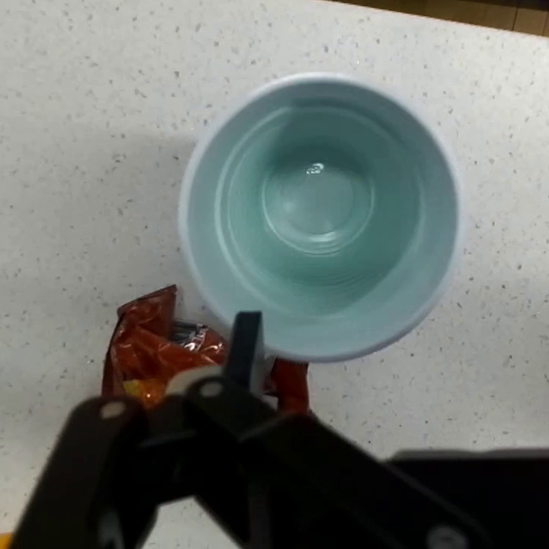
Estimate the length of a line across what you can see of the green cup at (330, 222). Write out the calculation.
Physical span ≈ 9.5 cm
Endpoints: (204, 136), (439, 297)
Apparent span = √((439 − 204)² + (297 − 136)²) = 285 px
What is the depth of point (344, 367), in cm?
32.2
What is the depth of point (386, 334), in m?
0.194
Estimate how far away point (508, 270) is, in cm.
31.0
